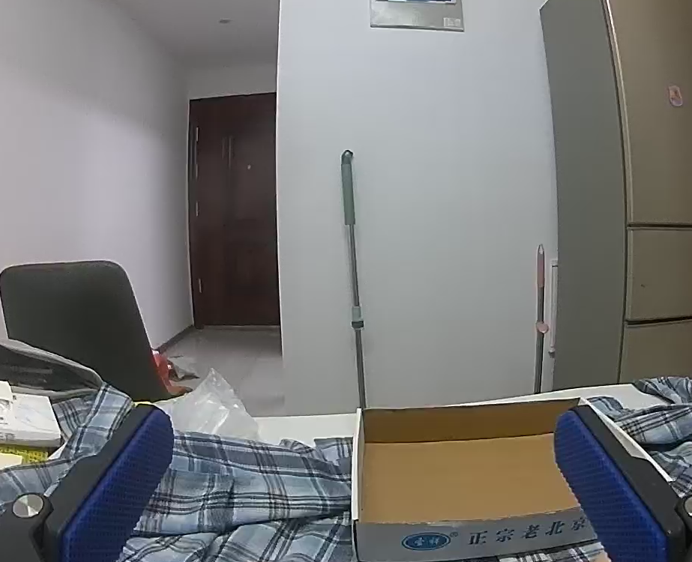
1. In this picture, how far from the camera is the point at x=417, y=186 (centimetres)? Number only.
147.7
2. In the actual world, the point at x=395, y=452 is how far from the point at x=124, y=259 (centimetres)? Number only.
293.0
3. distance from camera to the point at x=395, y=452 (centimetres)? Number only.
43.2
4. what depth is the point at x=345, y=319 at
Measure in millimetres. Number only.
1521
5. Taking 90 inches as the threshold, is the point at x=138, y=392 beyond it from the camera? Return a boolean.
False
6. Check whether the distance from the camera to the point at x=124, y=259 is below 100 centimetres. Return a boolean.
False
